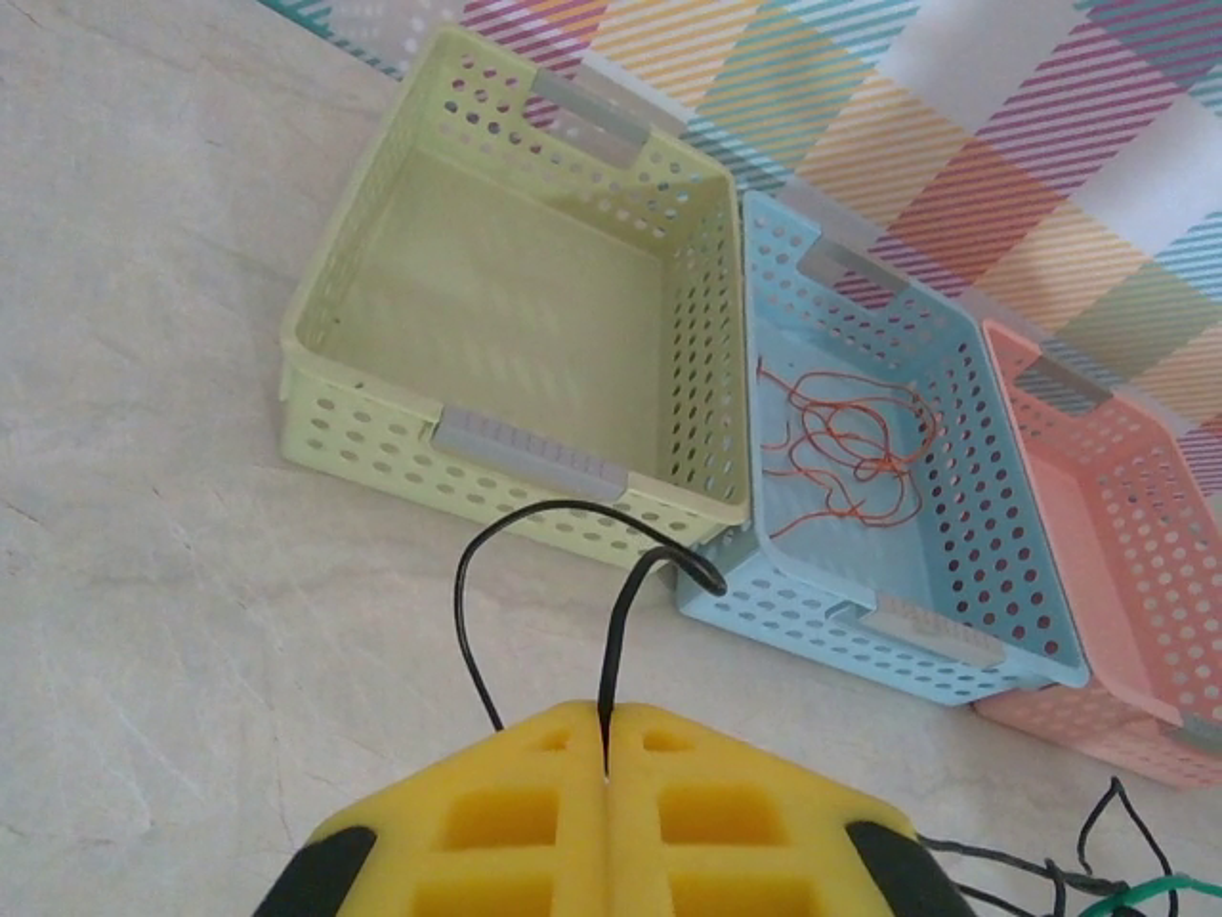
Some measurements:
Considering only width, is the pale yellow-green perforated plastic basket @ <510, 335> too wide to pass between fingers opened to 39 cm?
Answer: Nope.
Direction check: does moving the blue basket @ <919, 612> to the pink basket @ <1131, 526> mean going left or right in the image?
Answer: Right.
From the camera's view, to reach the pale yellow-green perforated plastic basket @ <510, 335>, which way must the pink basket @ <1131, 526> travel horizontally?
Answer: Left.
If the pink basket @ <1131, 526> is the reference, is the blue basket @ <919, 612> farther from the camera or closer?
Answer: Closer.
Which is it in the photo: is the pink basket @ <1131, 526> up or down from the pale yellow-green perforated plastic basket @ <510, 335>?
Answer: Down.
